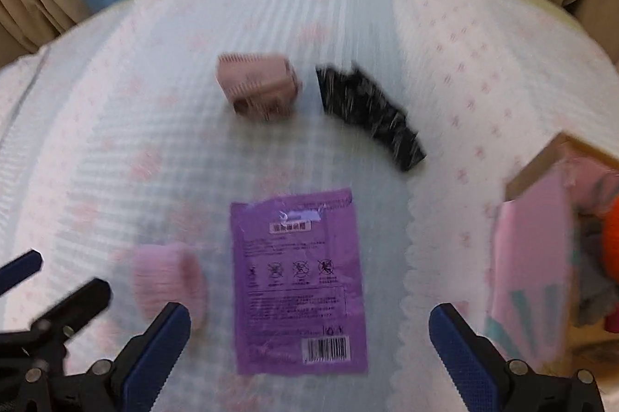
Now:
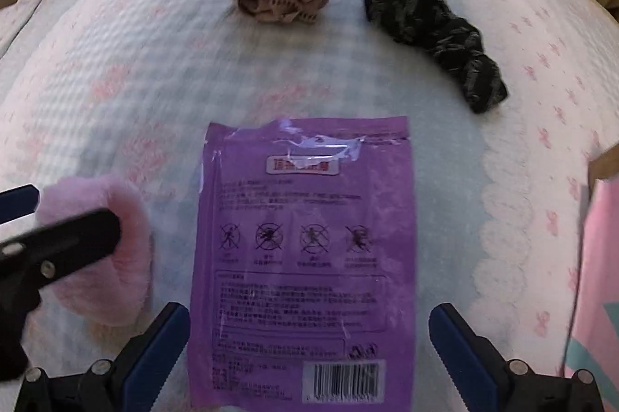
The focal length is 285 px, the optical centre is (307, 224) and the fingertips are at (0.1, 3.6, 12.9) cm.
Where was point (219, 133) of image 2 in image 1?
[238, 209]
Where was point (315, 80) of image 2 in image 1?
[293, 165]
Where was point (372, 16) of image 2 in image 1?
[328, 107]
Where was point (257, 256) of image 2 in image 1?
[269, 281]
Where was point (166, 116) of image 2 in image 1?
[199, 196]
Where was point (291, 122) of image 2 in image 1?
[280, 199]
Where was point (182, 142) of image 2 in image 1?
[214, 215]
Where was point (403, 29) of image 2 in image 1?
[349, 116]
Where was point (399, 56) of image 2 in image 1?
[348, 136]
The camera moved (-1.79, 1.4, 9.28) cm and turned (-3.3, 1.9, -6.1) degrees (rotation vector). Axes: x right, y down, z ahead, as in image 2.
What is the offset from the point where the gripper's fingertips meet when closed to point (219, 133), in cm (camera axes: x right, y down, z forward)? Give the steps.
Match in image 1: (238, 209)
Lens distortion: too large to triangulate
Depth ≈ 13.6 cm
Right of the camera ≈ -4.5 cm
Down from the camera ≈ -4.6 cm
Offset = (right, down, depth) − fingertips = (-4.5, -4.6, 13.6) − (0.1, 3.6, 12.9) = (-4.6, -8.2, 0.7) cm
If I closed now, would that point be between the fingertips? no
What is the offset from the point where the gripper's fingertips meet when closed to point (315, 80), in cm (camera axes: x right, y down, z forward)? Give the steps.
Match in image 1: (293, 165)
Lens distortion: too large to triangulate
Depth ≈ 14.0 cm
Right of the camera ≈ 0.5 cm
Down from the camera ≈ -7.8 cm
Offset = (right, down, depth) − fingertips = (0.5, -7.8, 14.0) − (0.1, 3.6, 12.9) = (0.4, -11.4, 1.1) cm
If I closed now, would that point be between the fingertips? no
